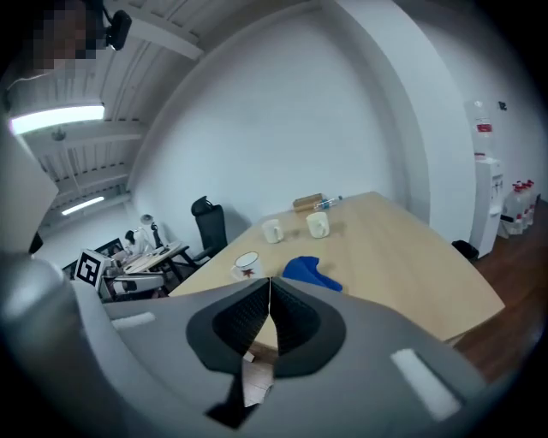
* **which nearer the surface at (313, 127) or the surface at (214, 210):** The surface at (313, 127)
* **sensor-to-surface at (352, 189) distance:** 88.6 cm
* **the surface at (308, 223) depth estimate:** 53.1 cm
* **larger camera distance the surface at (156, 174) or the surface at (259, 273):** The surface at (156, 174)
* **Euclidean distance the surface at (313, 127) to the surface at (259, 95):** 54.7 cm
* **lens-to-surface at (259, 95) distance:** 85.5 cm
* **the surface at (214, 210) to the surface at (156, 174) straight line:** 172.1 cm
